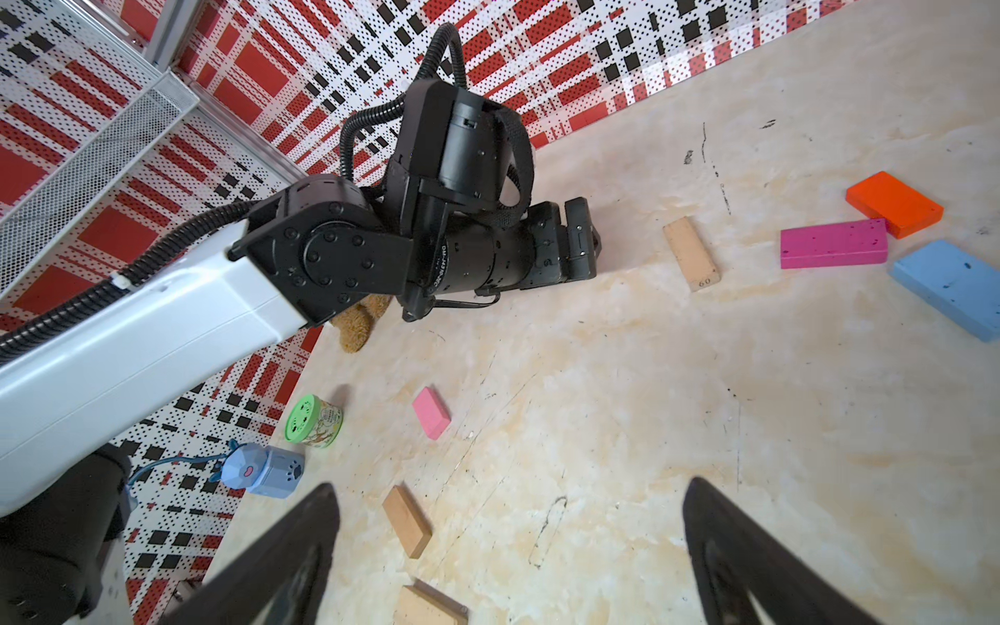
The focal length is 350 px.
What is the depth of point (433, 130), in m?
0.21
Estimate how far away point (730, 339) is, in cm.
28.9
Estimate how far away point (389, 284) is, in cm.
21.4
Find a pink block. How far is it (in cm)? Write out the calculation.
Pixel: (855, 241)
Edge pixels: (832, 224), (835, 265)
Size in the image = sqrt((835 - 832)^2 + (265 - 224)^2) = 41 px
Actual size: about 3.0 cm
Depth = focal length * actual size / size in the image = 350 * 3.0 / 41 = 25.6 cm
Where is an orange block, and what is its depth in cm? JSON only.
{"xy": [880, 196], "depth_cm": 26.6}
